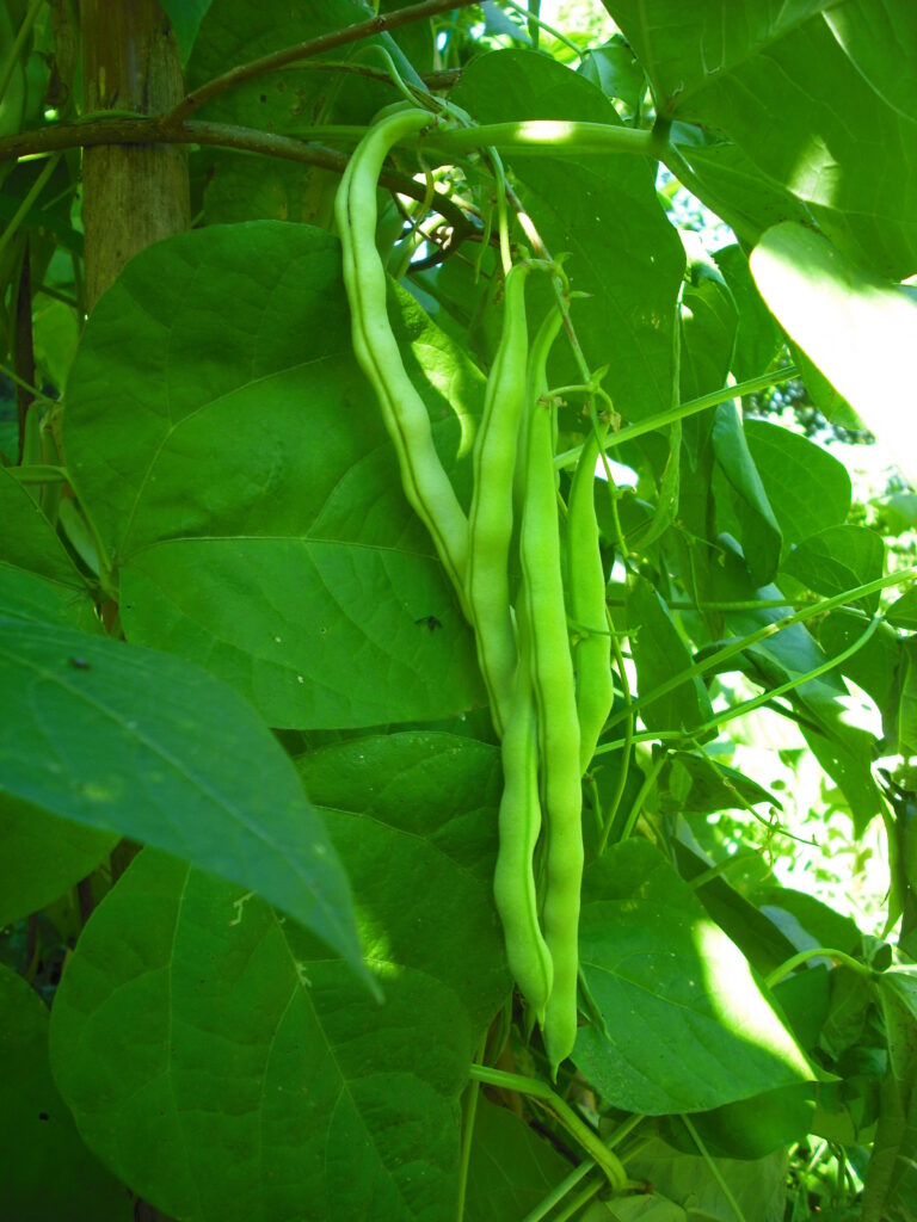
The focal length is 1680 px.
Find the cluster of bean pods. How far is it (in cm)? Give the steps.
Pixel: (497, 613)
Edges: (408, 115), (570, 1047)
Size in the image = √((570 - 408)² + (1047 - 115)²) = 946 px
Actual size ≈ 22.3 cm
Depth = focal length · actual size / size in the image = 1680 · 22.3 / 946 = 39.6 cm
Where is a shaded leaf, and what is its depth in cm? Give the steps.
Pixel: (671, 995)
Edges: (601, 858), (725, 1103)
Size in the image = √((725 - 601)² + (1103 - 858)²) = 275 px
Actual size ≈ 7.0 cm
Depth = focal length · actual size / size in the image = 1680 · 7.0 / 275 = 42.8 cm
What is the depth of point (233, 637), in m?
0.400
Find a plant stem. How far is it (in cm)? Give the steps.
Pixel: (547, 139)
Edges: (426, 139), (654, 143)
Size in the image = √((654 - 426)² + (143 - 139)²) = 228 px
Actual size ≈ 5.4 cm
Depth = focal length · actual size / size in the image = 1680 · 5.4 / 228 = 39.8 cm
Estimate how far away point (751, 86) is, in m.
0.391
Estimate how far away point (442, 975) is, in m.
0.405
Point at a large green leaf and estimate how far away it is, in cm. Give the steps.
Pixel: (268, 479)
Edges: (165, 245), (374, 721)
Size in the image = √((374 - 165)² + (721 - 245)²) = 520 px
Actual size ≈ 12.7 cm
Depth = focal length · actual size / size in the image = 1680 · 12.7 / 520 = 41.0 cm
